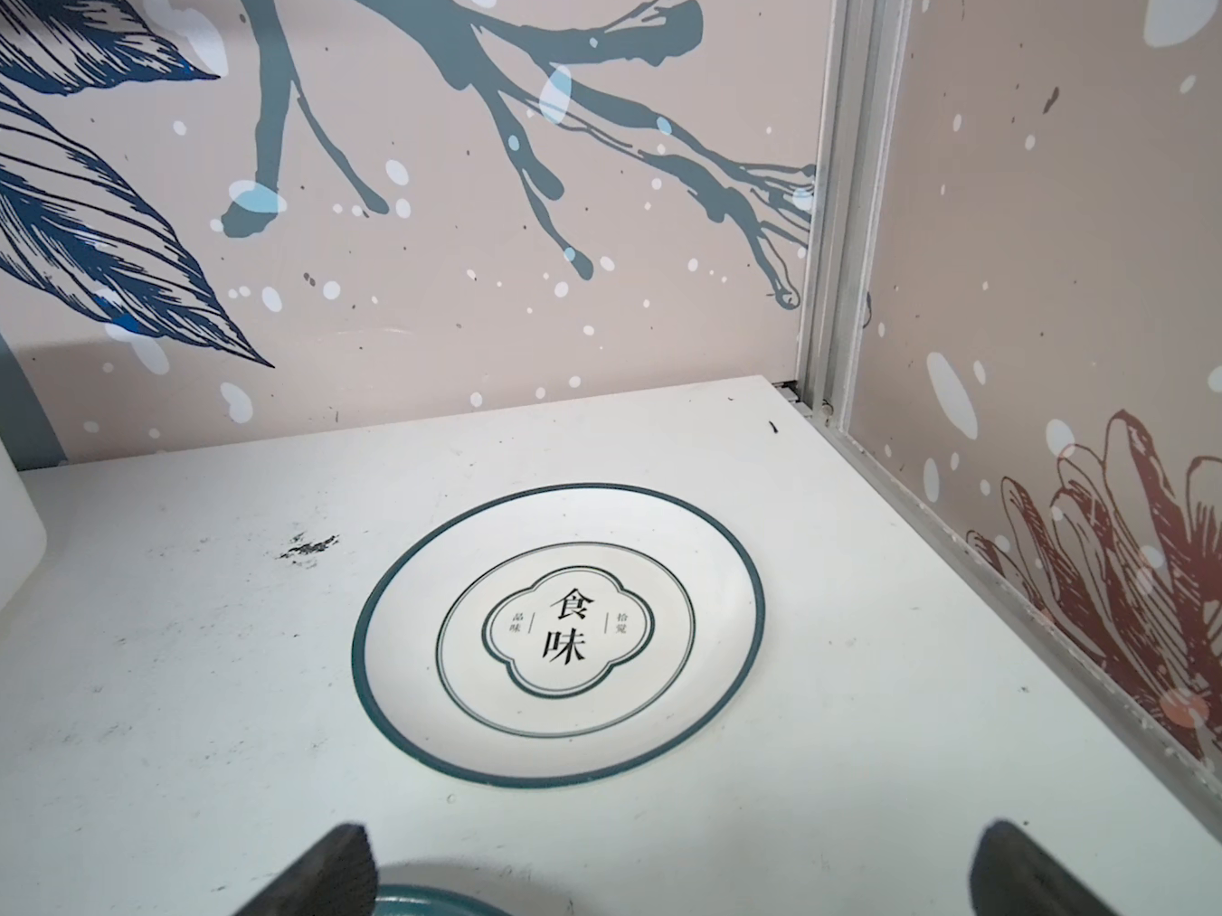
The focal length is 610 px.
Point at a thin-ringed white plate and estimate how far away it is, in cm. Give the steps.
Pixel: (560, 635)
Endpoints: (354, 674), (763, 596)
Span in pixels = √((763 − 354)² + (674 − 596)²) = 416 px
Actual span ≈ 18.4 cm
Distance = focal length × actual span / span in pixels = 610 × 18.4 / 416 = 27.0 cm
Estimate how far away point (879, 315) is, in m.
0.467
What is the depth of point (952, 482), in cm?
41.5
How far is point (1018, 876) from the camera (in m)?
0.083
